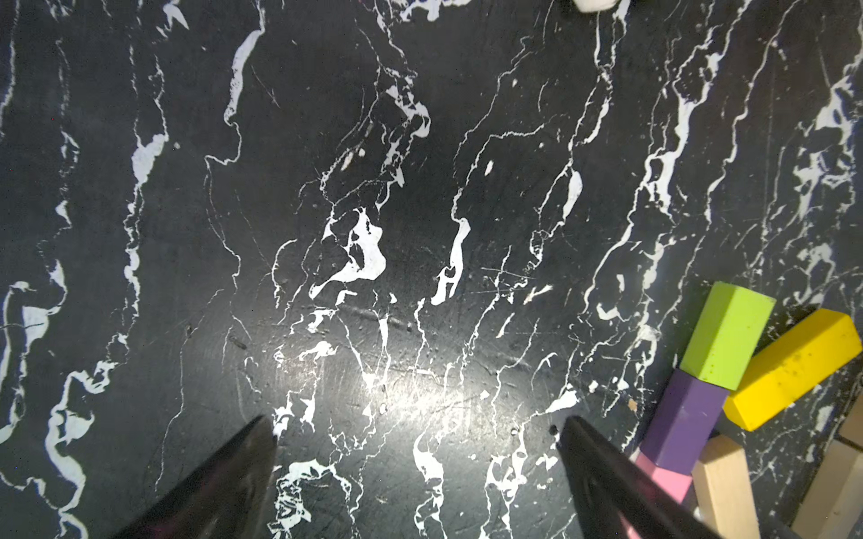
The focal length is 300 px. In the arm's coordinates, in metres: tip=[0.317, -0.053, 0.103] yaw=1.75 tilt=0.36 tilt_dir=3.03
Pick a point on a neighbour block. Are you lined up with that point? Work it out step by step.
Neighbour block: at (690, 405)
Where the gripper would land: (406, 330)
Gap right in the picture ≈ 0.183 m
Gap up in the picture ≈ -0.048 m
Picture right, in the arm's axes = (cos(yaw), sin(yaw)) = (cos(1.75), sin(1.75)) = (-0.178, 0.984)
Picture up, in the arm's axes = (-sin(yaw), cos(yaw)) = (-0.984, -0.178)
Move = gap right × picture right + gap up × picture up = 0.183 × (-0.178, 0.984) + (-0.048) × (-0.984, -0.178) = (0.015, 0.189) m
Goal = tip + move = (0.317, -0.053) + (0.015, 0.189) = (0.332, 0.136) m
Length of the move = √(0.015² + 0.189²) = 0.190 m
Lined up (within 0.02 m)? 0.190 ≥ 0.02, so no
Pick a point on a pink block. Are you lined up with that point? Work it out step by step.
Pink block: at (672, 481)
Where the gripper would land: (406, 330)
Gap right in the picture ≈ 0.178 m
Gap up in the picture ≈ -0.101 m
Picture right, in the arm's axes = (cos(yaw), sin(yaw)) = (cos(1.75), sin(1.75)) = (-0.178, 0.984)
Picture up, in the arm's axes = (-sin(yaw), cos(yaw)) = (-0.984, -0.178)
Move = gap right × picture right + gap up × picture up = 0.178 × (-0.178, 0.984) + (-0.101) × (-0.984, -0.178) = (0.068, 0.193) m
Goal = tip + move = (0.317, -0.053) + (0.068, 0.193) = (0.385, 0.140) m
Length of the move = √(0.068² + 0.193²) = 0.205 m
Lined up (within 0.02 m)? 0.205 ≥ 0.02, so no
